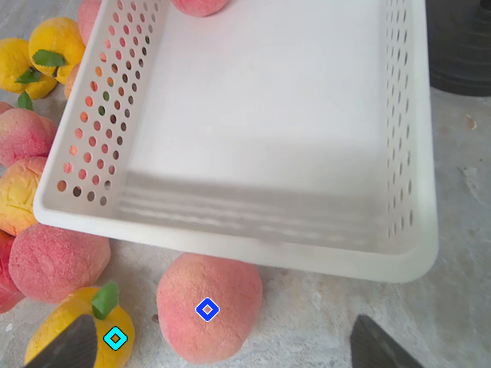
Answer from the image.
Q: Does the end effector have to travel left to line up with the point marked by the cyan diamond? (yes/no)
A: Yes
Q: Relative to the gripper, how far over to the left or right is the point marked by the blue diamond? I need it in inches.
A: Left by 0.4 inches
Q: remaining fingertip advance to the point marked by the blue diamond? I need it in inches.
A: 2.1 inches
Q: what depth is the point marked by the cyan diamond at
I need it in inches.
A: 8.3 inches
